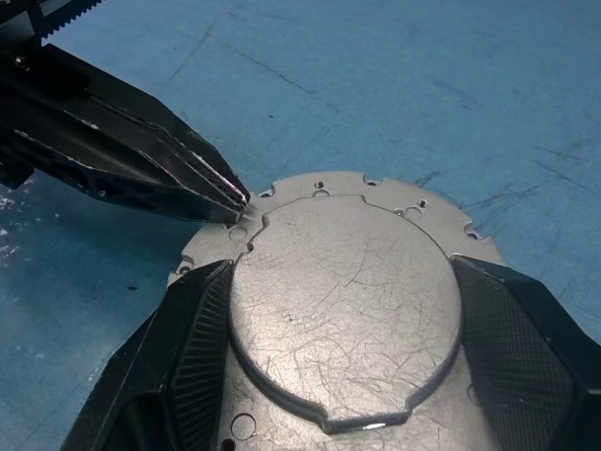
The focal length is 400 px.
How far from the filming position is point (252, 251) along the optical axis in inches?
4.13

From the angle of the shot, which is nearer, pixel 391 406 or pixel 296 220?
pixel 391 406

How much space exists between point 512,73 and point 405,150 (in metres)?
0.077

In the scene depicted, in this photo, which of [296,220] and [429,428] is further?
[296,220]

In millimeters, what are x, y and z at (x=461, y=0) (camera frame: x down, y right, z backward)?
(-133, 95, -236)

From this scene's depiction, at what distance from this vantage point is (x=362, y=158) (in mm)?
167

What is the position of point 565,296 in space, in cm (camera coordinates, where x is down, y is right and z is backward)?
(2.3, 8.5, -12.8)

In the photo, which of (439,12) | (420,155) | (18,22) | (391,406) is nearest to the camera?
(391,406)

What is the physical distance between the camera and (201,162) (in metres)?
0.109

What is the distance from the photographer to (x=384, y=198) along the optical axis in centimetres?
11.7

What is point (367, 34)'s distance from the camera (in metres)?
0.220

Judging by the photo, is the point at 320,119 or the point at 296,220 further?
the point at 320,119

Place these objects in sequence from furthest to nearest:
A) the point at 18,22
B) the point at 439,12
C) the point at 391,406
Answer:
the point at 439,12, the point at 18,22, the point at 391,406

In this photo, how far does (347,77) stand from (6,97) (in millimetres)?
145

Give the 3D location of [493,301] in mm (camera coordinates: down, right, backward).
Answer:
(16, 40, -82)

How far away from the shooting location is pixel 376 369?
8.4 cm

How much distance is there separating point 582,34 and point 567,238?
5.37 inches

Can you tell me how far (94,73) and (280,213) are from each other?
65 millimetres

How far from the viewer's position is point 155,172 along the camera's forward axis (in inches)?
4.02

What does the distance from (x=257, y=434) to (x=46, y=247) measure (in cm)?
11.2

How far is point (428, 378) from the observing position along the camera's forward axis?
0.083 m

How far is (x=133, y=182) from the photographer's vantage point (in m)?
0.102

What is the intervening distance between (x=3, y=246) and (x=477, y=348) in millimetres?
161
